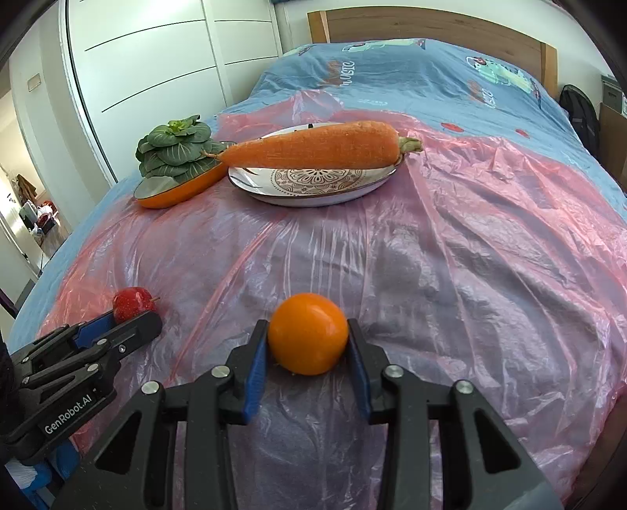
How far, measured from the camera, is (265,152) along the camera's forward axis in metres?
0.22

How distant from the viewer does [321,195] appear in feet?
0.61

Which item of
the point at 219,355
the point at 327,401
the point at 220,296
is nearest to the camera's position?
the point at 327,401

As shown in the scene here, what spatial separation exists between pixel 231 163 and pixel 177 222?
85 millimetres

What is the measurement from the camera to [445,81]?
1.728 feet

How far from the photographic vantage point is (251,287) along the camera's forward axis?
0.483ft

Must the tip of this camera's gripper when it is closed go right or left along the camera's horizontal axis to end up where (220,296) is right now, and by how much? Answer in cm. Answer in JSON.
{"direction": "left", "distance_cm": 5.6}

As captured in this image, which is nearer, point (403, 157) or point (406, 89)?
point (403, 157)

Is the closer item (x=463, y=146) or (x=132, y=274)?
(x=132, y=274)

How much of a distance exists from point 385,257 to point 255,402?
4.37 inches

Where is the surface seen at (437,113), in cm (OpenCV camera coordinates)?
(26.5, -30.2, 36.5)

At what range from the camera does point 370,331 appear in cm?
11.5

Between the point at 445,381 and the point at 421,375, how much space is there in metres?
0.01

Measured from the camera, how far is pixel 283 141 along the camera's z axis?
0.695 ft

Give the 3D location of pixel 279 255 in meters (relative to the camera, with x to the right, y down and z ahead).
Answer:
(-0.018, -0.005, 0.162)

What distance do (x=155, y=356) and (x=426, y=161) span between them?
0.29 meters

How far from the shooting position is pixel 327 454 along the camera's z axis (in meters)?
0.08

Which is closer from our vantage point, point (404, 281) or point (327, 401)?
point (327, 401)

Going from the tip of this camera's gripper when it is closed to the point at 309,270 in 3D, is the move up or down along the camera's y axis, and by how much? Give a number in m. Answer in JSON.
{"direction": "up", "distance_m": 0.032}

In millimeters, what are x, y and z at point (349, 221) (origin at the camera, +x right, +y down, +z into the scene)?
(33, -32, 177)

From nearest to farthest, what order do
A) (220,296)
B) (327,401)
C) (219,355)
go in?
(327,401) → (219,355) → (220,296)

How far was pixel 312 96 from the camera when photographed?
1.113ft

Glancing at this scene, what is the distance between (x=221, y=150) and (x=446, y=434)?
358 mm

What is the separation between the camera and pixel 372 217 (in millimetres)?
176

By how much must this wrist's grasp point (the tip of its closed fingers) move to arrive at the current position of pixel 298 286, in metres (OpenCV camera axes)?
(-0.006, -0.023, 0.014)

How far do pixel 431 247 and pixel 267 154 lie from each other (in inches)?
6.80

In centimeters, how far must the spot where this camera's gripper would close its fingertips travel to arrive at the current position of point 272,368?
2.9
